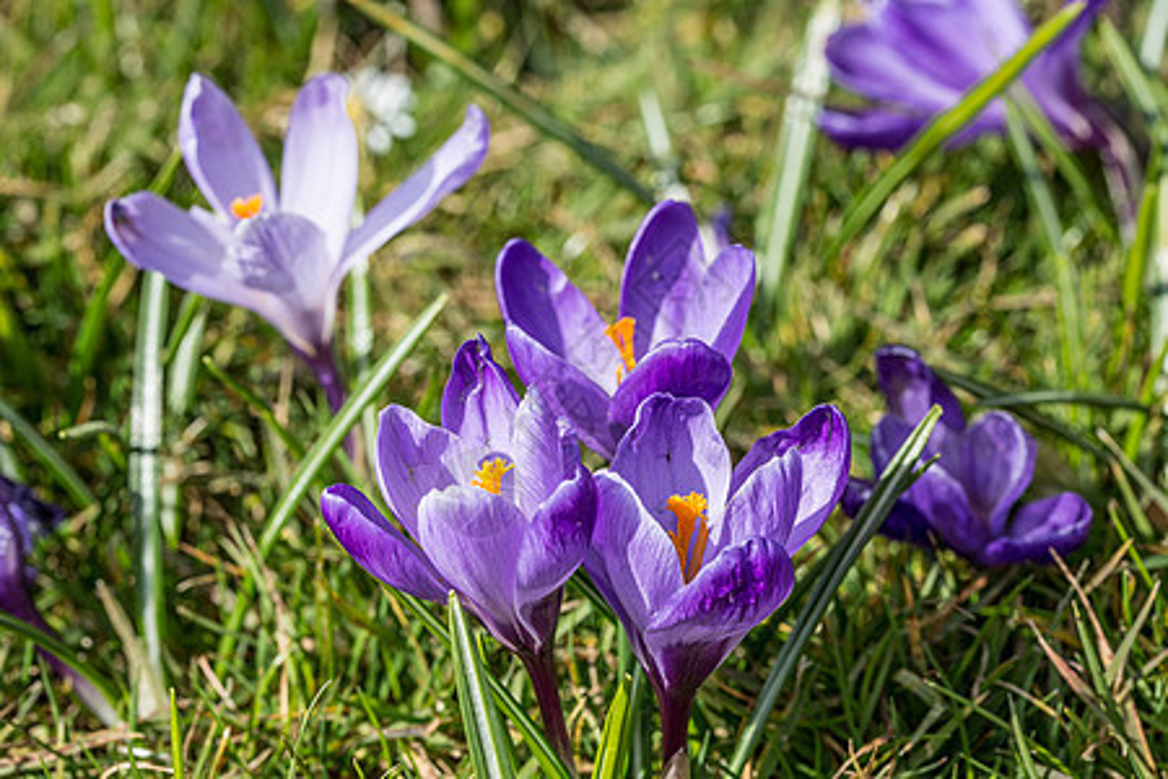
How far away from the viewer does the flower center at column 686, row 531 sit? Roughly 378 millimeters.
checking depth order, the clump of crocus flower at column 478, row 515 or the green leaf at column 320, row 460 nearer the camera? Pretty sure it's the clump of crocus flower.
From the clump of crocus flower at column 478, row 515, how far is the veined purple petal at column 320, row 159? Close to 151 millimeters.
need distance the green leaf at column 320, row 460 to the point at column 1013, row 258 Roughly 271 millimeters in a straight line.
